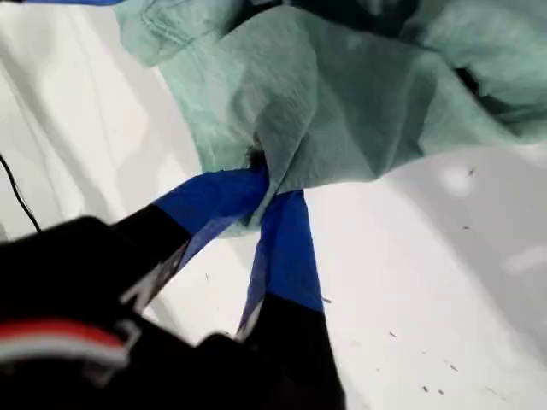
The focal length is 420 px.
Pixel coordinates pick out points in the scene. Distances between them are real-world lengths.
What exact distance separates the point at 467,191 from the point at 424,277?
58 mm

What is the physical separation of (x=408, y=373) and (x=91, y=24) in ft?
1.000

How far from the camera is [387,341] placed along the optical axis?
0.870ft

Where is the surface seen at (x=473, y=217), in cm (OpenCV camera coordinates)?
(9.7, 0.6, 20.2)

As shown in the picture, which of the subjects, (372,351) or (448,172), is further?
(372,351)

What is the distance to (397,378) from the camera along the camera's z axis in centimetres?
27.3

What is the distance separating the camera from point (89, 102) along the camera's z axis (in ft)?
1.033

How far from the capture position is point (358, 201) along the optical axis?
0.757ft

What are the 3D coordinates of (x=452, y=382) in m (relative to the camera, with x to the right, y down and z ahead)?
(0.108, 0.105, 0.250)

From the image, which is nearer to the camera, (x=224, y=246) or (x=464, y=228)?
(x=464, y=228)

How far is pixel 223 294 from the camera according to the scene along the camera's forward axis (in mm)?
336

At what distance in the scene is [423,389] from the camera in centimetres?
26.5

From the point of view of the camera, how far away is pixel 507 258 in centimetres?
20.2

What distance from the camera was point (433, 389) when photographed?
260 mm

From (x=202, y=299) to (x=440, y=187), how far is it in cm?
22.4

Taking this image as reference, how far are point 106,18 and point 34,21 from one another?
0.079 metres

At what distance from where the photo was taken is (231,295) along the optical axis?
332 mm

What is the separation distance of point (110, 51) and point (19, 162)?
20.4 cm

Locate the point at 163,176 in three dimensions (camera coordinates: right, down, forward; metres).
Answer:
(-0.079, -0.021, 0.309)

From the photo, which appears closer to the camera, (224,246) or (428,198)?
(428,198)

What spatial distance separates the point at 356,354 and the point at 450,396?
0.198 ft
